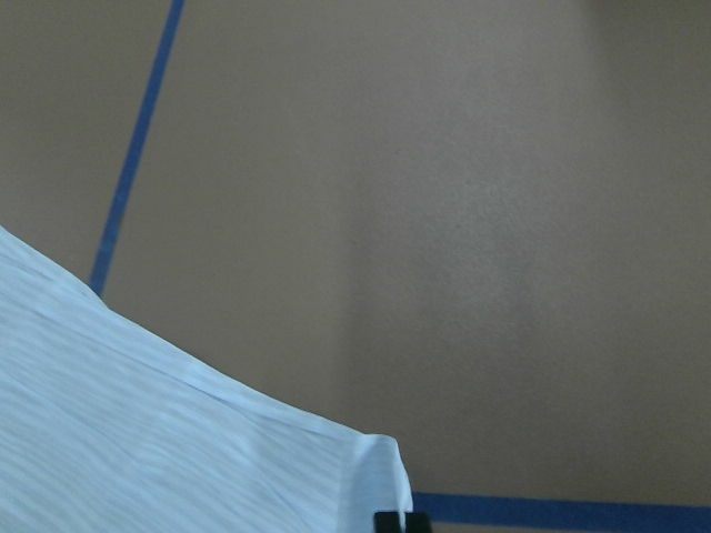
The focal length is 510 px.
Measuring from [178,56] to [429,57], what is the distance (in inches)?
6.35

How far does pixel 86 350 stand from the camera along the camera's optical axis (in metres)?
0.252

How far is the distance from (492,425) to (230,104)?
227mm

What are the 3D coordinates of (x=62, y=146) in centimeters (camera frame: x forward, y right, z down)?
(31.6, -18.1, -7.3)

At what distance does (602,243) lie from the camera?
0.738 ft

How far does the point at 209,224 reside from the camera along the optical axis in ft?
0.885

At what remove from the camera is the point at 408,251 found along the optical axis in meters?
0.241

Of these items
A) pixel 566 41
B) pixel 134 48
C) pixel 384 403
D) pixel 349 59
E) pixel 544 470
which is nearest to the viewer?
pixel 544 470

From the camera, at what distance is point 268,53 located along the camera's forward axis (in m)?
0.314

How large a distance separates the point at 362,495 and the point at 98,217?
0.678 feet

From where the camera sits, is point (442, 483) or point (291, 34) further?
point (291, 34)

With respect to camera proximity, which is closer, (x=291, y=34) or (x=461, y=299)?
(x=461, y=299)

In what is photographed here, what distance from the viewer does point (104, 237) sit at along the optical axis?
0.918 ft

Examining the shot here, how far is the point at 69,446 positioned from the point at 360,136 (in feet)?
0.675

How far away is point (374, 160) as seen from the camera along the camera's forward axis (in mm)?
266

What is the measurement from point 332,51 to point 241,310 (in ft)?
0.541

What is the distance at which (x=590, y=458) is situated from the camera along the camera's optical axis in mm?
192

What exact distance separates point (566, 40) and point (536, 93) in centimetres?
3.9

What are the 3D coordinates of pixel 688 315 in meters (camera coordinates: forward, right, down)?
(0.206, 0.133, 0.021)

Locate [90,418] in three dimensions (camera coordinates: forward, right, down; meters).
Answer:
(0.236, -0.122, 0.071)

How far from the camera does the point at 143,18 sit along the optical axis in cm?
35.2

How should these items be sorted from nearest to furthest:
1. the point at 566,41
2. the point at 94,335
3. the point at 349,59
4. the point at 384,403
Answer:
the point at 384,403 < the point at 94,335 < the point at 566,41 < the point at 349,59
